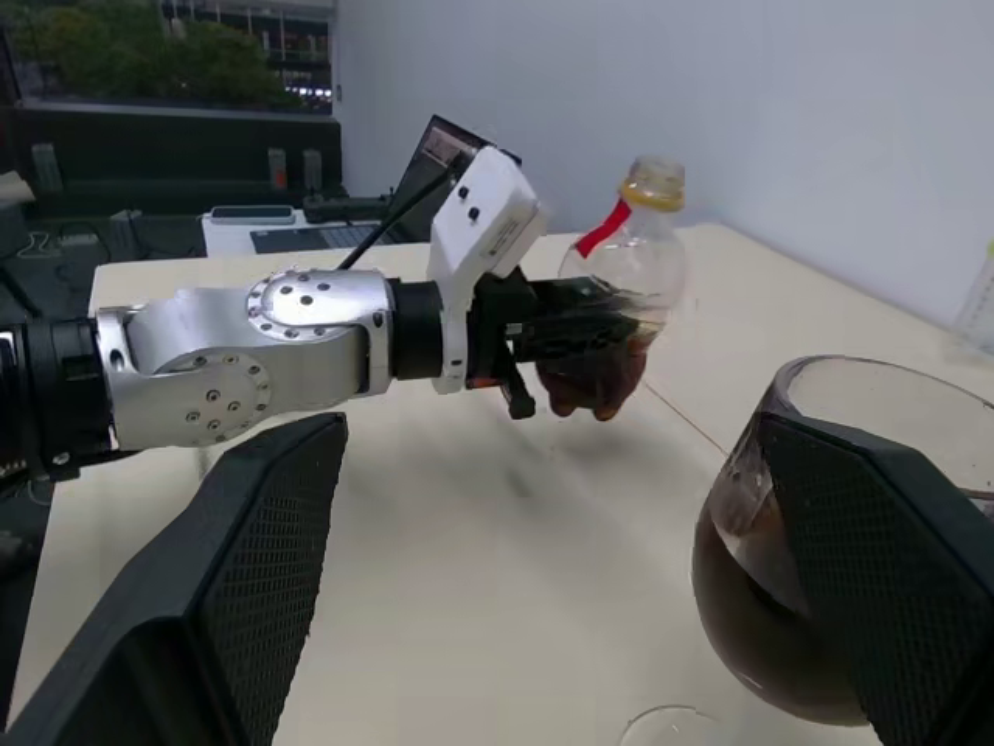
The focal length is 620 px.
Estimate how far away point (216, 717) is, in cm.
6.2
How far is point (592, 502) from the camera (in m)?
0.361
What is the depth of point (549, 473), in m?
0.379
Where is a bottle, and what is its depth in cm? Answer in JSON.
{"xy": [632, 257], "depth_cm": 31.1}
